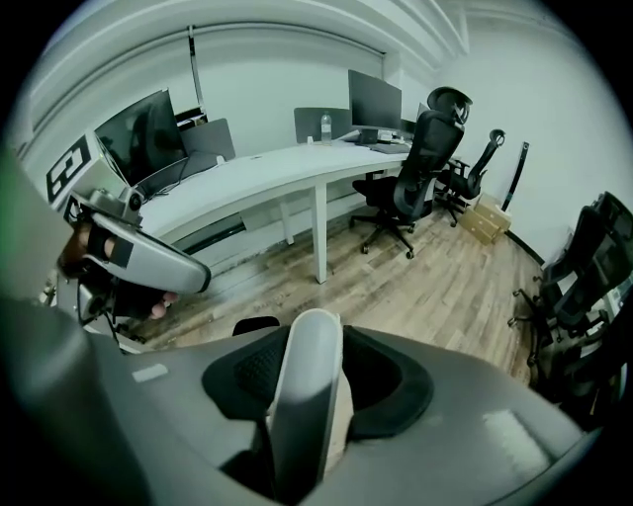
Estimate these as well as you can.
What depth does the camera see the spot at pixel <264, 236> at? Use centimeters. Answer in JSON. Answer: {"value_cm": 135.7}
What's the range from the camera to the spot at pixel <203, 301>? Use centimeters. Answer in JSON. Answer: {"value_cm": 96.7}
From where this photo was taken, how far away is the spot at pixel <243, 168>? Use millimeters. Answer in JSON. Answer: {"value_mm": 554}
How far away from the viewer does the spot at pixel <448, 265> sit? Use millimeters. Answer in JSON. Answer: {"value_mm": 1041}
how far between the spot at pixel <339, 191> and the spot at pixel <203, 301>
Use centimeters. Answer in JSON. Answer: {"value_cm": 175.8}
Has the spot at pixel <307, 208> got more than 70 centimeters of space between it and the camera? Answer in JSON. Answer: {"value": true}
